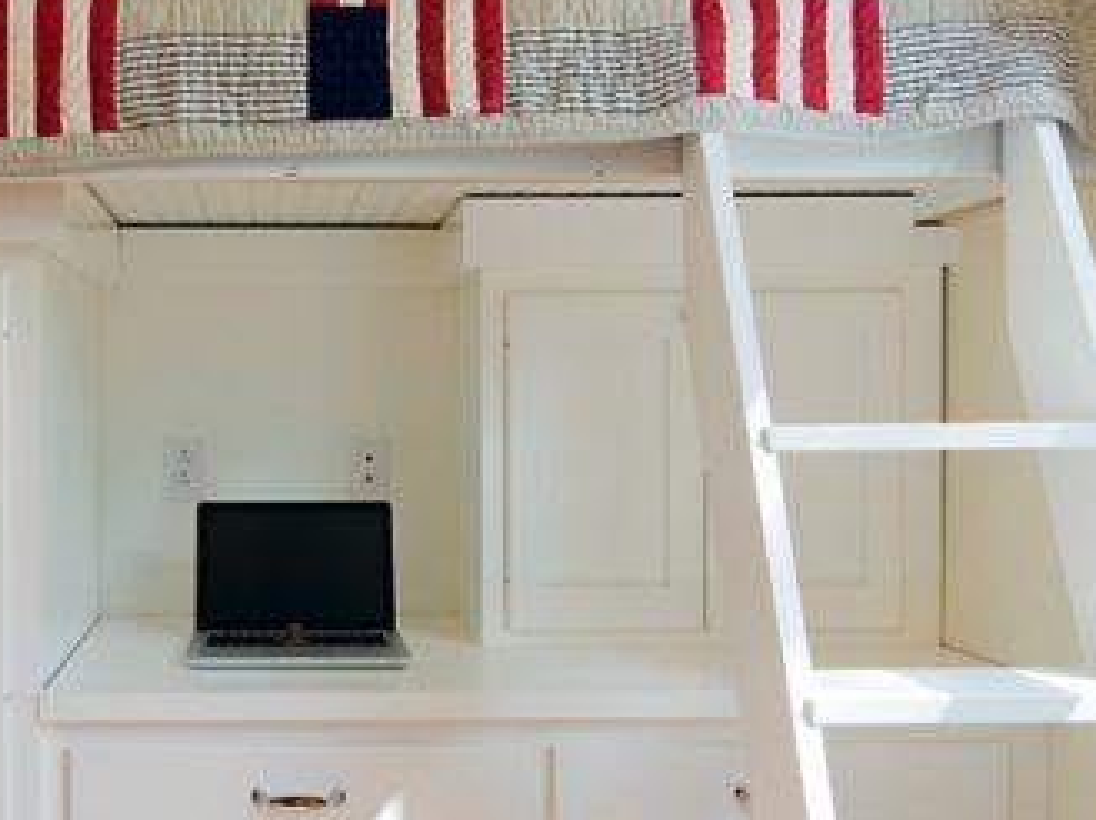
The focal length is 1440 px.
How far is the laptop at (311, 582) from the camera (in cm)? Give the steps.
Endpoints: (194, 582), (396, 582)
True span ≈ 33.0 cm
Span in the image = 396 - 194 = 202 px
Depth = focal length · true span / span in the image = 1440 · 33.0 / 202 = 235.2 cm
